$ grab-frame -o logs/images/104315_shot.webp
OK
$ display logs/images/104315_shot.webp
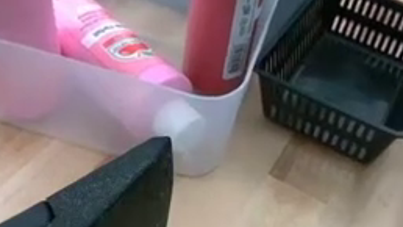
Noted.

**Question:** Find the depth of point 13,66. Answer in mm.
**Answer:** 307 mm

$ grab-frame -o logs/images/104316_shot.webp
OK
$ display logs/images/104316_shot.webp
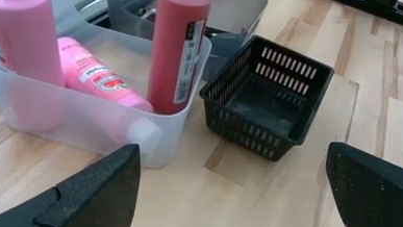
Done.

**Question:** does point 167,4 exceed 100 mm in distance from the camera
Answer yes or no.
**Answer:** Yes

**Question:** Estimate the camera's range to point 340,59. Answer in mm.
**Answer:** 531 mm

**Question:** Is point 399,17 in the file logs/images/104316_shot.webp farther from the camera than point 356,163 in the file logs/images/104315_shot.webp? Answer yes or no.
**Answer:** Yes

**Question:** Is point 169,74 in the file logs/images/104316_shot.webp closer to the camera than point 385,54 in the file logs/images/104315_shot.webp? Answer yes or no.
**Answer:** Yes

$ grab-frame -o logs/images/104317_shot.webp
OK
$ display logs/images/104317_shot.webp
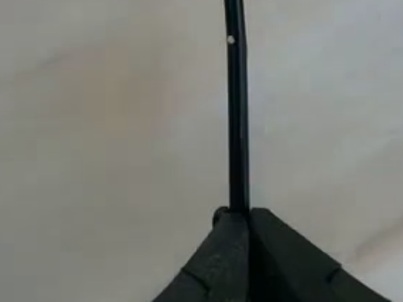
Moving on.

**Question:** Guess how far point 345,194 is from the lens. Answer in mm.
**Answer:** 163 mm

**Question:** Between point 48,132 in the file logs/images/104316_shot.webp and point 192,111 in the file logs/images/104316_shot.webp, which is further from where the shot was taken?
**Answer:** Point 192,111 in the file logs/images/104316_shot.webp

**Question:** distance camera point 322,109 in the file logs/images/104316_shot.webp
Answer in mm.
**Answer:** 432 mm

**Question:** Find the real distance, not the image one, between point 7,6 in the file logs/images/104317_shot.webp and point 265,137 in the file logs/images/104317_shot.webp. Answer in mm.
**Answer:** 87 mm

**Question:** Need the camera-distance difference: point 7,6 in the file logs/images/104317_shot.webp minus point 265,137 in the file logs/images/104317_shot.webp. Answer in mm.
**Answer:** -26 mm

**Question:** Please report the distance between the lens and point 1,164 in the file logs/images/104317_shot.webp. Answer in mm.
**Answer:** 131 mm

